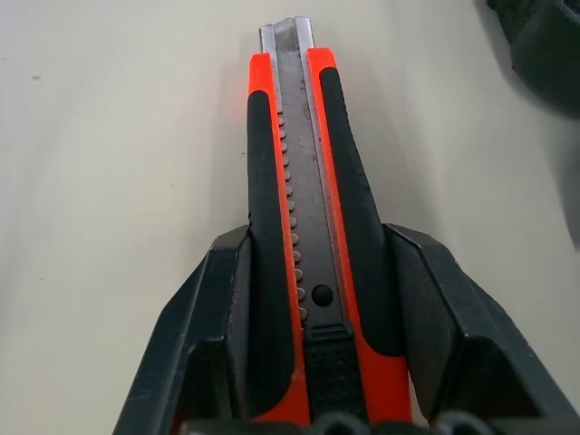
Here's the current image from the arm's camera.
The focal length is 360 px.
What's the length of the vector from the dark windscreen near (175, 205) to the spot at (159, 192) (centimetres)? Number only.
not in view
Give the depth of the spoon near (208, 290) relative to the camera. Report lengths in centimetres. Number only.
can't see any spoon
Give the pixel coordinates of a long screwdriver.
no long screwdriver in this image
